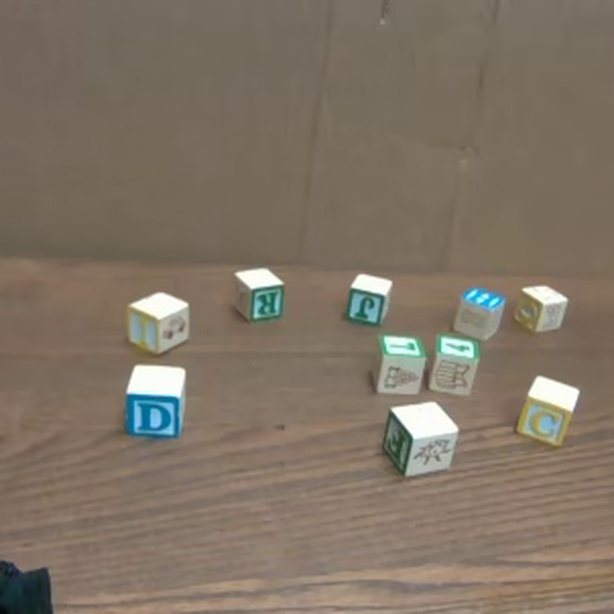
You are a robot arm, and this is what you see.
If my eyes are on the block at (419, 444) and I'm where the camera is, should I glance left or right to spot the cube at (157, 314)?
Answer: Left
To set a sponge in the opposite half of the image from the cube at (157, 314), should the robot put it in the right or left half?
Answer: Right
